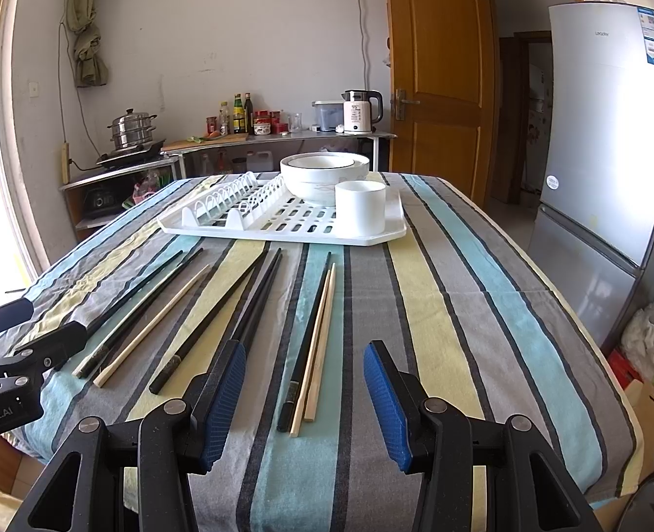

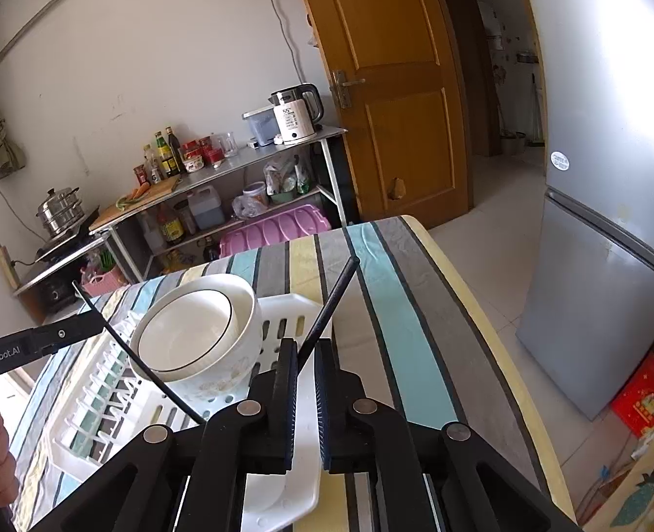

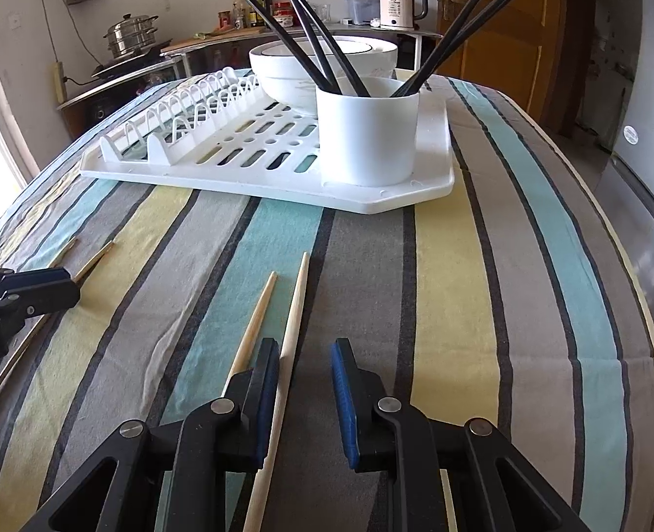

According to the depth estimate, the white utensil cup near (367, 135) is 6.0in from the camera.
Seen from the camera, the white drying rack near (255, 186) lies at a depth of 6.9in.
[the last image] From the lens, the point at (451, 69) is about 41.7in away.
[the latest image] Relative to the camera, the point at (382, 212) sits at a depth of 6.4in.
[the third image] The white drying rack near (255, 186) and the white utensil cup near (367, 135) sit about 2.9in from each other.
